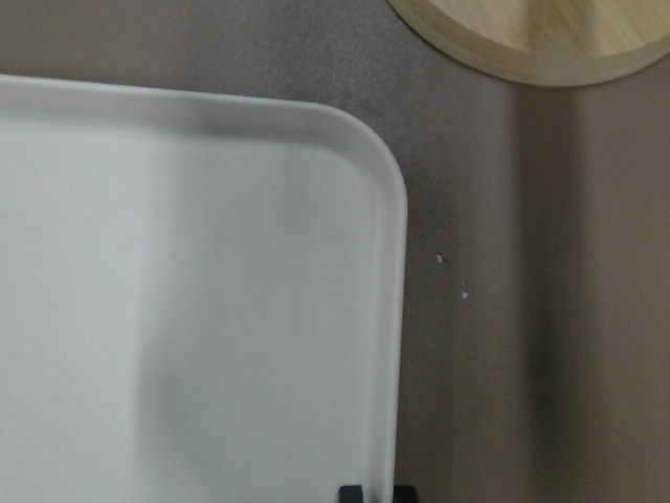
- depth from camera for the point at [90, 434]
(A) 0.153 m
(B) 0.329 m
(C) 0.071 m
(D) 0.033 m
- A
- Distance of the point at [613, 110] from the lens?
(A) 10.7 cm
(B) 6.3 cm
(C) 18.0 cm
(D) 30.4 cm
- C
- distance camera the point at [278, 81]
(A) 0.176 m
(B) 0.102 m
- A
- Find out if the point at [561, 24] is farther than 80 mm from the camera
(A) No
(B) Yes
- B
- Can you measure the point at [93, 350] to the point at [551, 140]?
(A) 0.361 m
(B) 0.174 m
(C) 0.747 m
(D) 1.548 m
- B
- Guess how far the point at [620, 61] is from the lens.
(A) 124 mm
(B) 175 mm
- B
